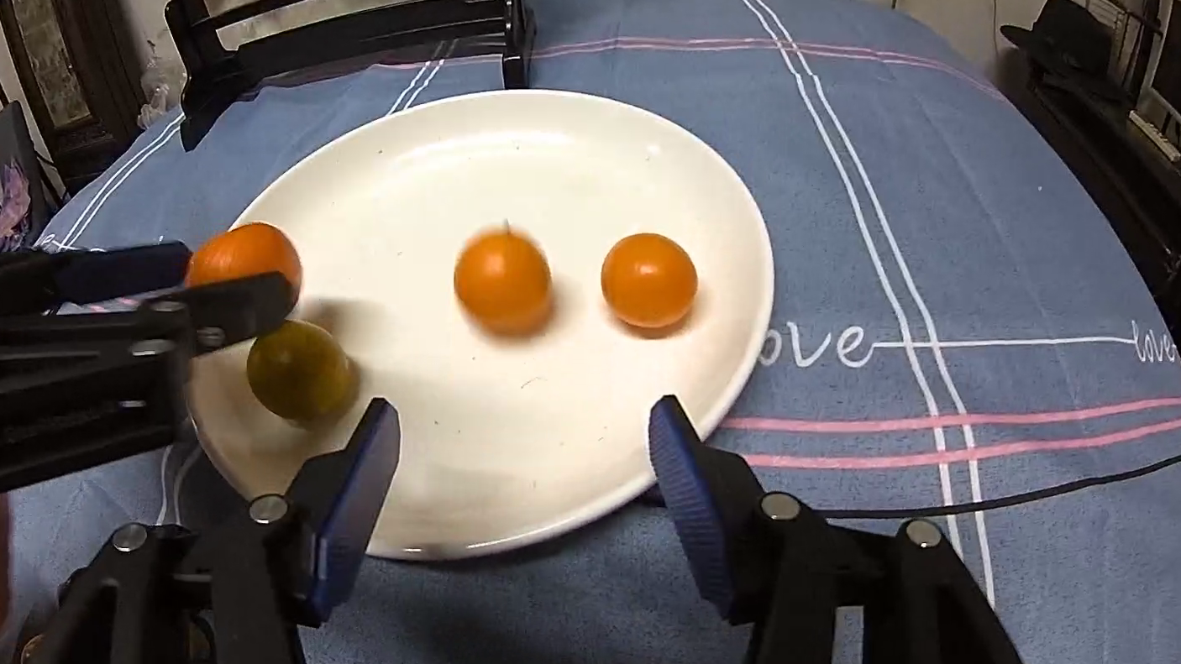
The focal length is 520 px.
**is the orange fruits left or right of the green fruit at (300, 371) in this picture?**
right

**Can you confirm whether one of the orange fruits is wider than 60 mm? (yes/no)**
no

